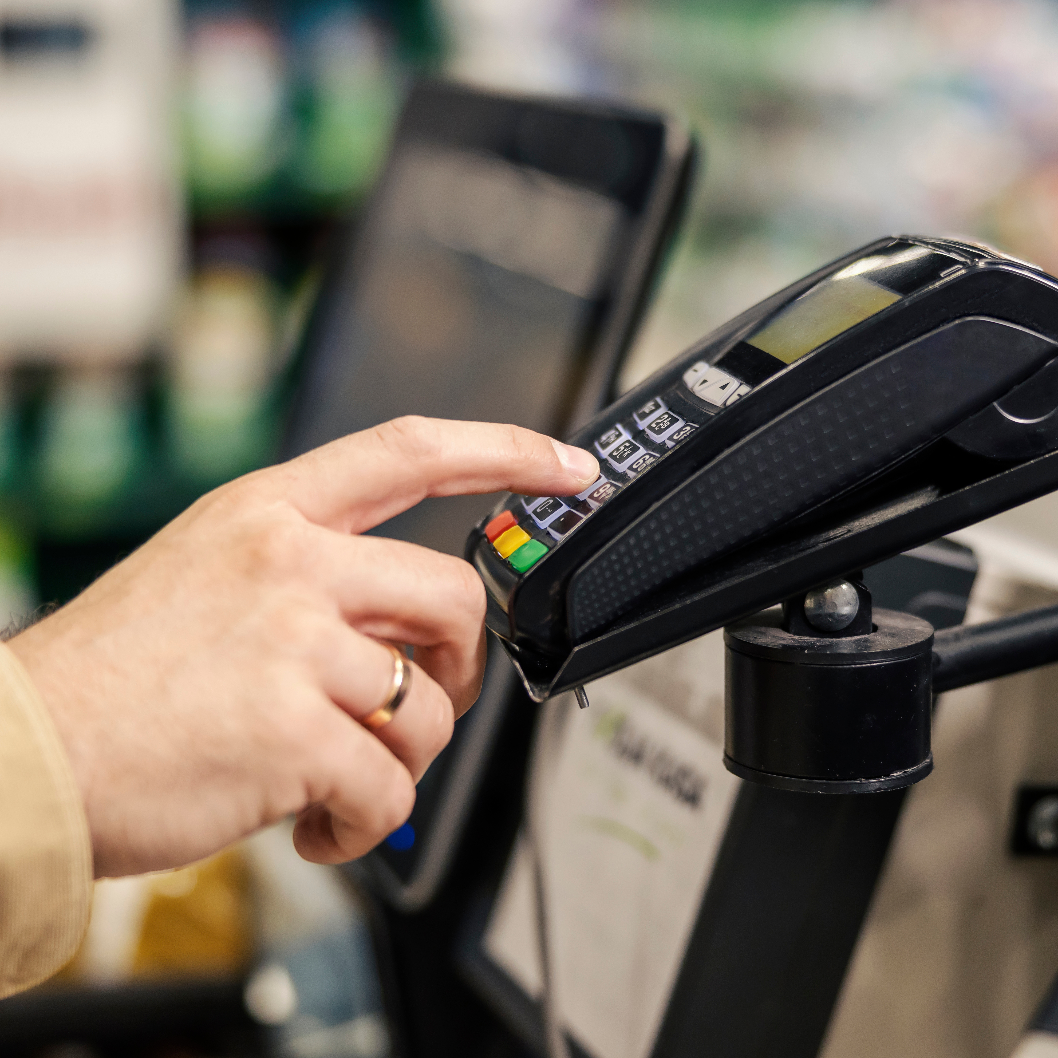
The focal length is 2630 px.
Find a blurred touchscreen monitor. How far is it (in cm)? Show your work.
Pixel: (487, 334)
Opposite edges: (379, 886), (530, 105)
Apparent span = √((530 − 379)² + (886 − 105)²) = 795 px
Real span ≈ 31.1 cm
Depth = focal length × real span ÷ apparent span = 2630 × 31.1 ÷ 795 = 102.9 cm
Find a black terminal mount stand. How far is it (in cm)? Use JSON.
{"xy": [897, 664], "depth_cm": 69.2}
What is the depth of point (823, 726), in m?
0.69
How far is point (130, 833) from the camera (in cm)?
65.5
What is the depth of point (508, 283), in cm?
102.7
